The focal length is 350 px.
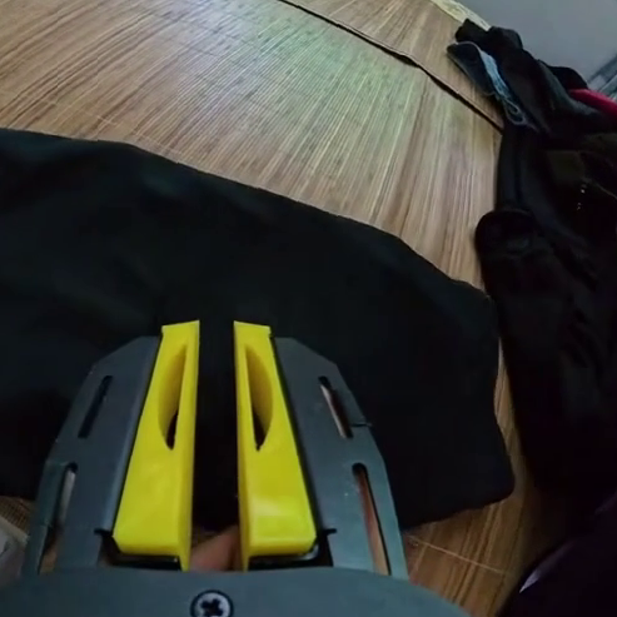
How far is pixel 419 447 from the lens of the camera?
0.748 ft

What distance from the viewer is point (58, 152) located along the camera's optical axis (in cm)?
20.5

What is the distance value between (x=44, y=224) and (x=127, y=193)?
64 millimetres

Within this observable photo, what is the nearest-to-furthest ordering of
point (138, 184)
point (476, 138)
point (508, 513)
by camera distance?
point (138, 184)
point (508, 513)
point (476, 138)

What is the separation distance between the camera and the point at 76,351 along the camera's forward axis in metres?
0.171

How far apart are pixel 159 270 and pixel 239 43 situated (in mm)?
383

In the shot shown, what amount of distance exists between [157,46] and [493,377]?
0.518 meters

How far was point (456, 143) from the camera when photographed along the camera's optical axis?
0.473 meters

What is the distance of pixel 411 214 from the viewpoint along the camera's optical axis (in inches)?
14.57

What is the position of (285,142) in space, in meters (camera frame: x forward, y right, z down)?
(0.342, -0.017, -0.172)

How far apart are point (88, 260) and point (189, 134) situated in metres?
0.178

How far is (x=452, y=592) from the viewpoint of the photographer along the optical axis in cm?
24.1

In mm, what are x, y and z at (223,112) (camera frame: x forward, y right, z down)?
(330, -79, -209)

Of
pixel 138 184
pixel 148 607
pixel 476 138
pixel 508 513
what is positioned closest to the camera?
pixel 148 607

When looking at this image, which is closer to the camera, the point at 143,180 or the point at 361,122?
the point at 143,180

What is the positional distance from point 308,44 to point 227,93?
20.7 cm

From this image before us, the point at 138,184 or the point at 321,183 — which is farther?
the point at 321,183

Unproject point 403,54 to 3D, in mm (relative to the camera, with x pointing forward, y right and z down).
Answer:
(531, 192, -443)

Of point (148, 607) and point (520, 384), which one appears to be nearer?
point (148, 607)

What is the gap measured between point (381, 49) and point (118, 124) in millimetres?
476

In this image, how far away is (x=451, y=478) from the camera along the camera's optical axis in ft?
0.763

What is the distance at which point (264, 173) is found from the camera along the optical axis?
0.315m

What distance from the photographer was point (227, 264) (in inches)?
9.10
